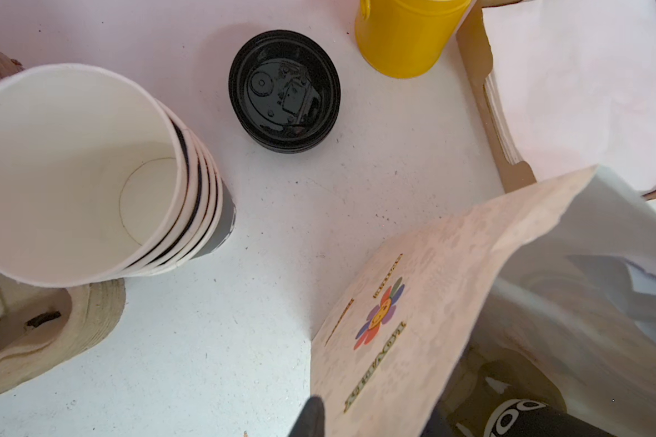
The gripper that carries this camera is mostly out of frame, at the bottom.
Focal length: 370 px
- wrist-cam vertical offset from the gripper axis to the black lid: Up: 4.2 cm
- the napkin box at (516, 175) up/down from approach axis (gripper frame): Down: 4.1 cm
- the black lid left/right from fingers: Left: 7.3 cm
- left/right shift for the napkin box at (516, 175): Right: 13.8 cm
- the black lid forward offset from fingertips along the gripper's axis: 27.7 cm
